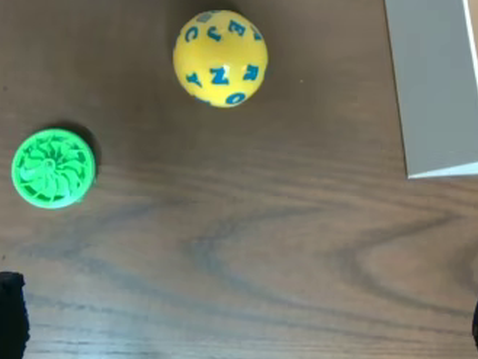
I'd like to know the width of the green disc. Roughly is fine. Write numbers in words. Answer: two inches
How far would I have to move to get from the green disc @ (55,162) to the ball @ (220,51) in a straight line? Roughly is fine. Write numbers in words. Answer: five inches
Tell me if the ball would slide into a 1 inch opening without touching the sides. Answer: nope
